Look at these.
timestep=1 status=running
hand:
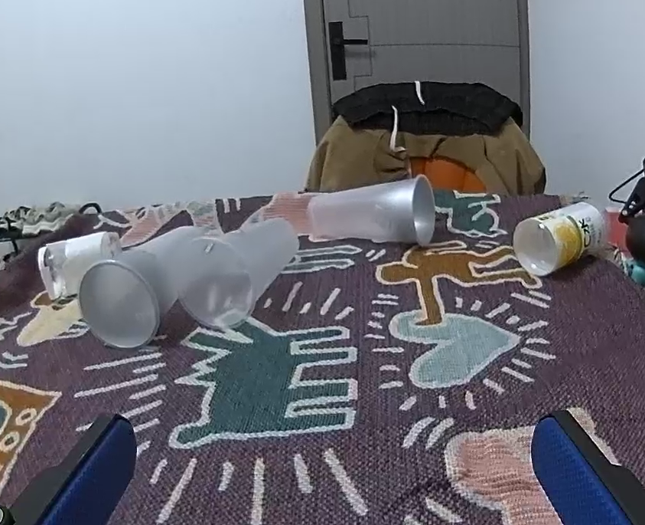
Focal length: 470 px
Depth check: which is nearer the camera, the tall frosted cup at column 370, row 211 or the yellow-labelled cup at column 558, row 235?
yellow-labelled cup
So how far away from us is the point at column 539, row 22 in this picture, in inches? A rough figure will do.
57
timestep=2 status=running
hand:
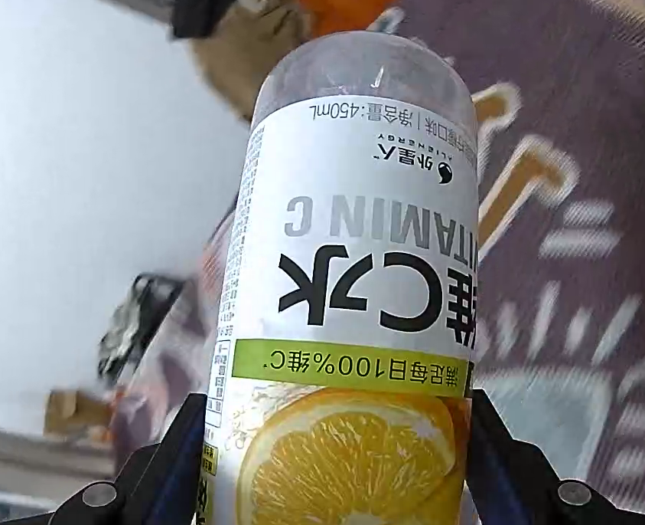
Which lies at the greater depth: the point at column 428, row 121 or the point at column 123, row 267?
point at column 123, row 267
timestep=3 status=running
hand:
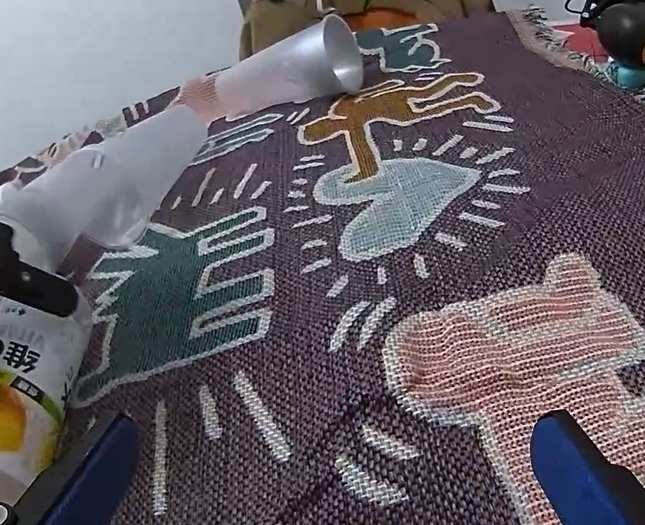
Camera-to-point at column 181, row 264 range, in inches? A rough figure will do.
12
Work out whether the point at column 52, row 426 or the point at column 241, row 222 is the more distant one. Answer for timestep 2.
point at column 52, row 426
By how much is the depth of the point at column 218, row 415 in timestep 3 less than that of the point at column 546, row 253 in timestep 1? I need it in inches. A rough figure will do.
10
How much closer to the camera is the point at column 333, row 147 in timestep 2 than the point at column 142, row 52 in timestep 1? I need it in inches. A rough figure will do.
64
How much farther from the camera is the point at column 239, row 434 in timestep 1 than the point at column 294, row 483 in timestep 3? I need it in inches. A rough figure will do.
5
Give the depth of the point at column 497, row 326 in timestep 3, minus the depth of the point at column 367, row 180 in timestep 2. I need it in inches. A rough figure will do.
4
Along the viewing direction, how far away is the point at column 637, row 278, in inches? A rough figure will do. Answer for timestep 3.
7
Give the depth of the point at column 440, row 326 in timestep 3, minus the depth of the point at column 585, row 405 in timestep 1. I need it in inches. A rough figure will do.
-3
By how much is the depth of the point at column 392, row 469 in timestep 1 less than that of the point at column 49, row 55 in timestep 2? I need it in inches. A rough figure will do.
41
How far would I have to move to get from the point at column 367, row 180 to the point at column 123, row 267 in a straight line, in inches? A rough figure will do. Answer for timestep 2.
80
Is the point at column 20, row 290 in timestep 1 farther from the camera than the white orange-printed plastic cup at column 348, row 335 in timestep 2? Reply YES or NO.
YES
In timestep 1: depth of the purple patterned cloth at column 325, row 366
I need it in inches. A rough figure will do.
14
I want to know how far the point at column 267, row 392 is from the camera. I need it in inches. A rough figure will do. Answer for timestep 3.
8
